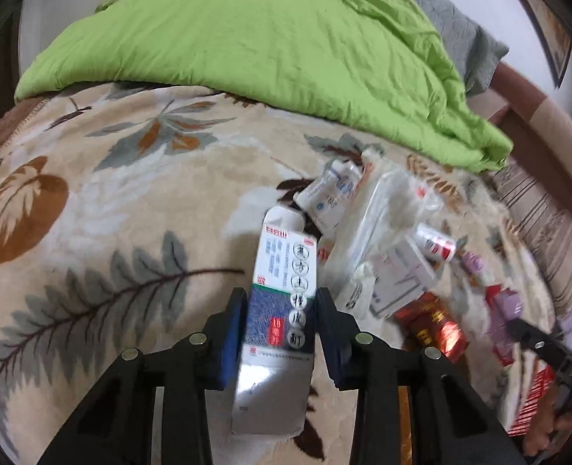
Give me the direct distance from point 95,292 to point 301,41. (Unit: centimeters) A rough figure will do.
Roughly 43 cm in a straight line.
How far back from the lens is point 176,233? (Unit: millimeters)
Its depth is about 141 mm.
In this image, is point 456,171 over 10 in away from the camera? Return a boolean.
True
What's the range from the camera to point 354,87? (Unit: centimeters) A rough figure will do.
36 cm.
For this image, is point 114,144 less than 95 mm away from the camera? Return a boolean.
False
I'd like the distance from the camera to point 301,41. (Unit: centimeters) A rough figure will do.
30 cm from the camera.
